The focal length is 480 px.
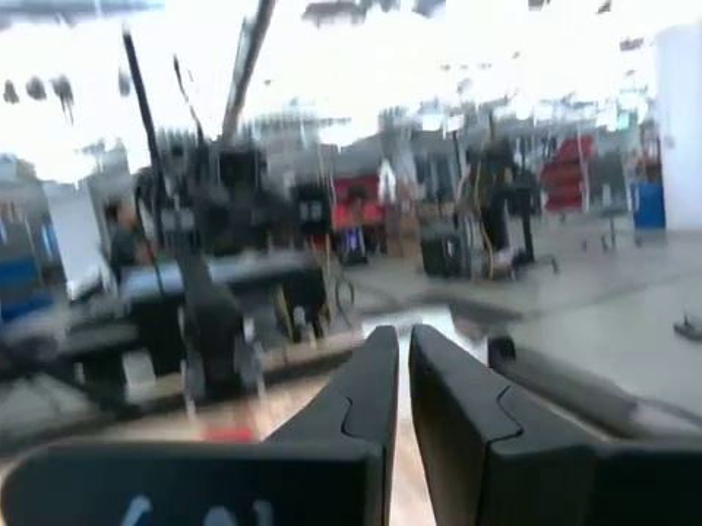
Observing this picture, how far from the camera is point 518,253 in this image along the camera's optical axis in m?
5.01

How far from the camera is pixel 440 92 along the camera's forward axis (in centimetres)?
478.2

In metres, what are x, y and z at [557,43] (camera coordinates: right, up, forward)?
(2.116, 2.252, 4.819)

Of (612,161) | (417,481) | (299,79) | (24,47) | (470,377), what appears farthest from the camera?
(612,161)

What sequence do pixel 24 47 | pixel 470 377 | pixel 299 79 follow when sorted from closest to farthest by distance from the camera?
pixel 470 377, pixel 24 47, pixel 299 79

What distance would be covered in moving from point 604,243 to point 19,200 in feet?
17.83

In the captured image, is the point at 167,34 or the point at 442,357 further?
the point at 167,34

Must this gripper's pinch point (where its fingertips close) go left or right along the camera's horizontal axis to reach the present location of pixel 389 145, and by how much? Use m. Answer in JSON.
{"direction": "right", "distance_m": 0.378}

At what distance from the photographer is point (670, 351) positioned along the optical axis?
8.815 feet

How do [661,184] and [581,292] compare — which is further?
[661,184]

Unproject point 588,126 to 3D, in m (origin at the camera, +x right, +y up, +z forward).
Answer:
(2.503, 1.442, 4.960)

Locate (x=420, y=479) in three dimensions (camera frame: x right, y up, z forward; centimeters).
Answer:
(6.6, -20.7, 45.0)

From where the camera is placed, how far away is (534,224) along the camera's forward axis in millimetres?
5096

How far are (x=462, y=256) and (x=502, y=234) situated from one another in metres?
0.47

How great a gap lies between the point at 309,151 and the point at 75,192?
2037 mm

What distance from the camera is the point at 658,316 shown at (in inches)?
127.98

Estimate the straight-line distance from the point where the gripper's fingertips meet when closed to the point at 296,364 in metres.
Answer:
0.74

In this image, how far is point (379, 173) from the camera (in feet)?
15.72

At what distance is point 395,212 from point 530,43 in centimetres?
220.4

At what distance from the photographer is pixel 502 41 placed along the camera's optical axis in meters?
4.81

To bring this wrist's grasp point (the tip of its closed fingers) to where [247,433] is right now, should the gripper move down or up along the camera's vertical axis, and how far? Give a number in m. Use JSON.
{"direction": "down", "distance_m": 0.194}

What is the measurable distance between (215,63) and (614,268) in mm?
3982

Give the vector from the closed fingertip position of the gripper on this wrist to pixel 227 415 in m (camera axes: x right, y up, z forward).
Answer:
(-0.183, -0.191, 0.548)

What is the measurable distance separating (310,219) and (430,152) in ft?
14.95

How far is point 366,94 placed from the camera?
184.07 inches

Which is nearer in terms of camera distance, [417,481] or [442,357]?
[442,357]

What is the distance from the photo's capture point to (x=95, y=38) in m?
3.60
